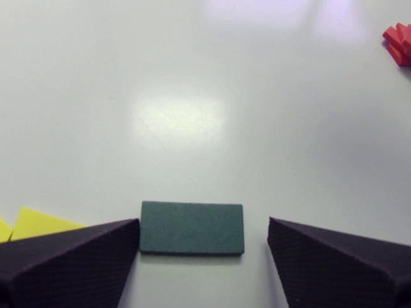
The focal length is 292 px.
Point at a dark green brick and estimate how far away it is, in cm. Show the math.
Pixel: (192, 236)
Endpoints: (140, 227), (243, 231)
Span in pixels = √((243 − 140)² + (231 − 227)²) = 103 px
Real span ≈ 4.2 cm
Depth = focal length × real span / span in pixels = 292 × 4.2 / 103 = 11.9 cm
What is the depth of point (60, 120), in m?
0.14
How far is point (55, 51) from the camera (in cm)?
15.9
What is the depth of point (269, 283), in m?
0.11
